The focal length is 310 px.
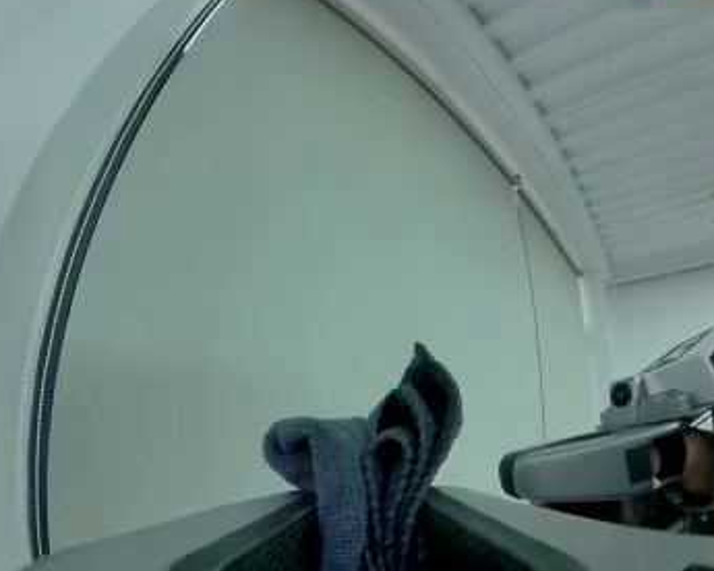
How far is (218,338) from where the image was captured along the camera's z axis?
1.575ft

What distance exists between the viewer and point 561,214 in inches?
88.02

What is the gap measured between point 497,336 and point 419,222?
1.841 ft

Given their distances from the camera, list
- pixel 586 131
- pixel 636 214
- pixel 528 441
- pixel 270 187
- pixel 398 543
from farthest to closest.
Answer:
pixel 636 214 > pixel 586 131 > pixel 528 441 > pixel 270 187 > pixel 398 543

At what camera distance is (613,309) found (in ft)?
9.58

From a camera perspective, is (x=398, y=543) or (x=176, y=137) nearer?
(x=398, y=543)

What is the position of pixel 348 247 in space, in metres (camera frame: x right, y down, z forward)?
(-0.020, -0.091, 0.744)

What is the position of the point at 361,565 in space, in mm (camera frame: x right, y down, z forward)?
(1, 84, 72)

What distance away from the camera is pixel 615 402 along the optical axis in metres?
0.17

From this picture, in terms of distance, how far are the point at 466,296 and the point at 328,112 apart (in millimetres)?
736

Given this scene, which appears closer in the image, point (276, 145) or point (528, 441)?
point (276, 145)

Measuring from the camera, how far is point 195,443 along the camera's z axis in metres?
0.40

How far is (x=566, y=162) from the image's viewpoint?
2025 millimetres

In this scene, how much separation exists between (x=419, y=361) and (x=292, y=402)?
484 mm

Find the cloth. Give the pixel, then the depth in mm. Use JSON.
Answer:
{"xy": [390, 452], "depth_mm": 90}

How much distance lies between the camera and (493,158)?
5.746ft

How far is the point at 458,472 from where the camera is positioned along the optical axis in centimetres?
76.4

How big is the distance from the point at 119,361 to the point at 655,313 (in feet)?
13.58
